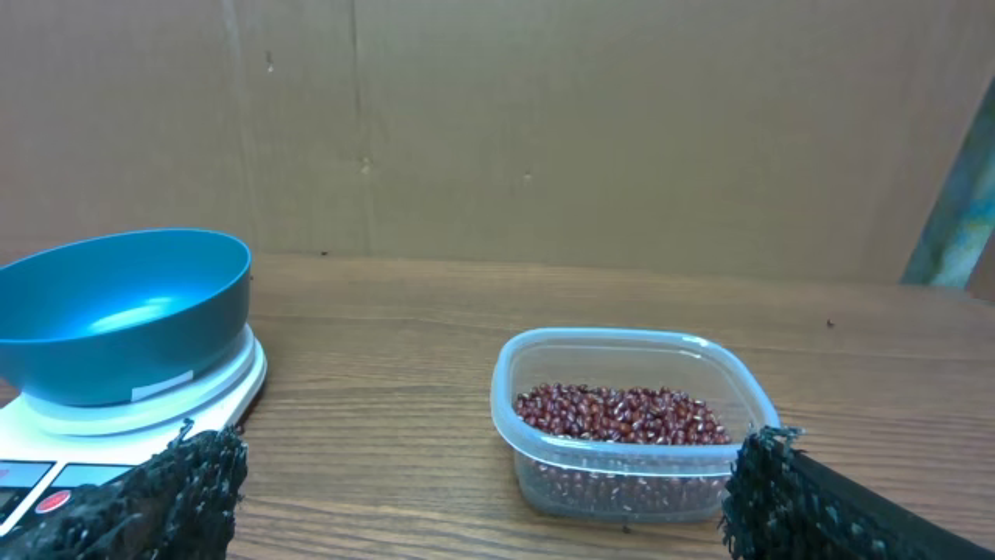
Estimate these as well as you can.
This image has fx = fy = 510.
How far forward along the approach axis does the white scale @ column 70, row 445 sit relative to the gripper's fingertips, in m? -> 0.163 m.
How deep is the blue bowl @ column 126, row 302 relative to the fingertips, in the gripper's pointing direction, in m? -> 0.285 m.
Is the white scale left or right of the gripper, and by how much, in m? -> 0.260 m left.
